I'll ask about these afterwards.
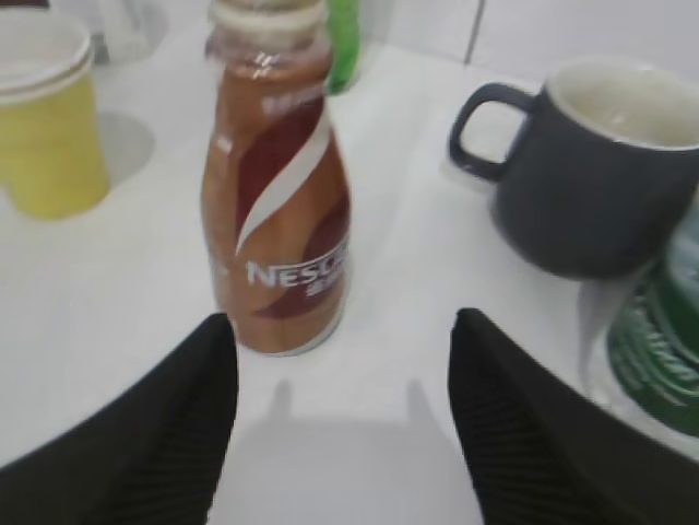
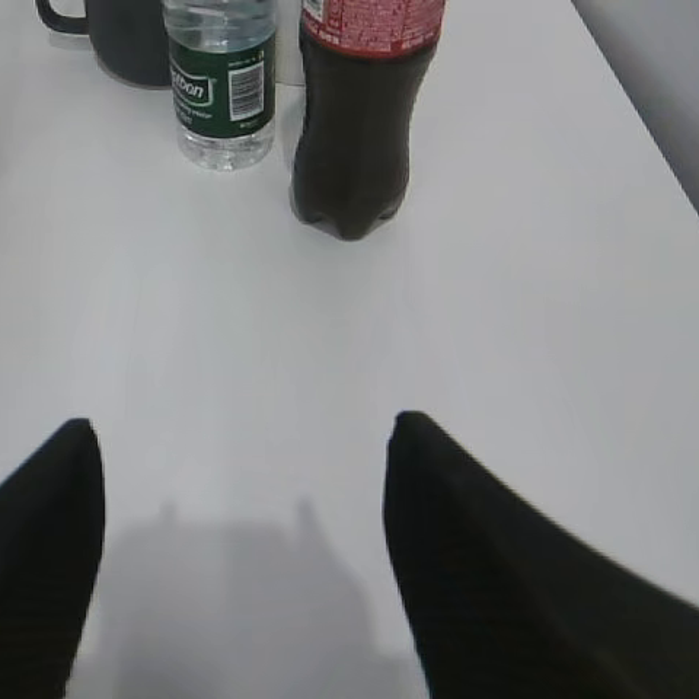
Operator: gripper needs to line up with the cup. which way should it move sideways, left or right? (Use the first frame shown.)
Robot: Right
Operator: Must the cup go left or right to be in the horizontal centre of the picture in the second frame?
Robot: Right
